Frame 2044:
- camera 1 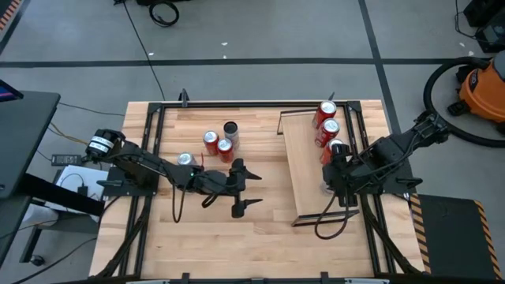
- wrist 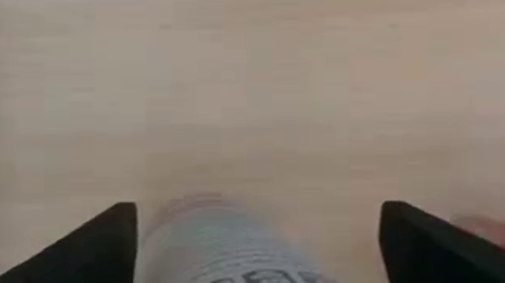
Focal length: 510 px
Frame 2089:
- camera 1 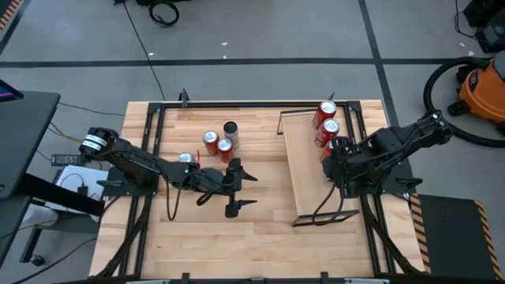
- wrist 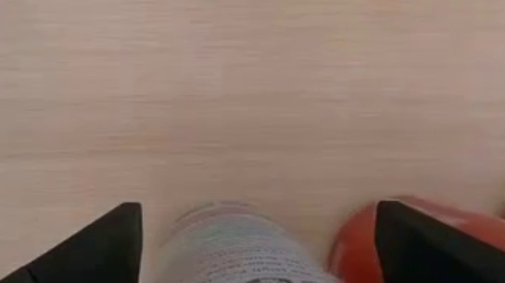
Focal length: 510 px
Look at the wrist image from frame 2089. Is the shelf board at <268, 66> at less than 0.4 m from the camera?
yes
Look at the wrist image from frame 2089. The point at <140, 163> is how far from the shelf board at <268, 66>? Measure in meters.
It's about 0.066 m.
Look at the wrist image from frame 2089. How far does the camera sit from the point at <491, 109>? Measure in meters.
0.237 m, roughly.
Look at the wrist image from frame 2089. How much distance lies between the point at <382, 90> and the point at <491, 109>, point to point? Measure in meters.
They're about 0.052 m apart.
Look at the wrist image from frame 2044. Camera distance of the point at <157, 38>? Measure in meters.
I'd estimate 0.207 m.
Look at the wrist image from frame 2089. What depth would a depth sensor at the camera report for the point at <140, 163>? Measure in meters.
Looks like 0.206 m.
